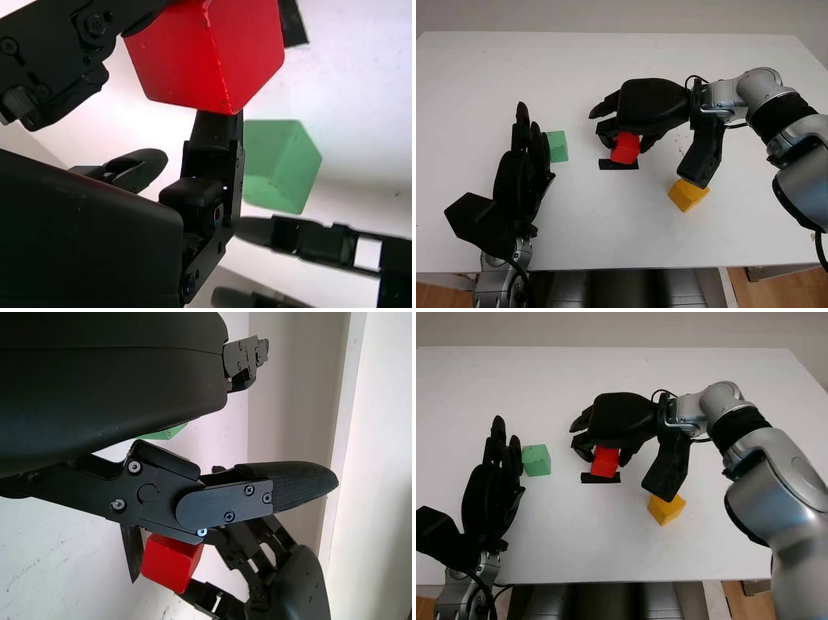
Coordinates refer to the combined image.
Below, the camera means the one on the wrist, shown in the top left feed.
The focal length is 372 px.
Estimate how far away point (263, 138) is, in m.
0.263
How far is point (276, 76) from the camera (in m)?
0.230
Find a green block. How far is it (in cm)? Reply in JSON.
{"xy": [274, 167], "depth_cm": 24.3}
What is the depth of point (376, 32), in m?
0.170
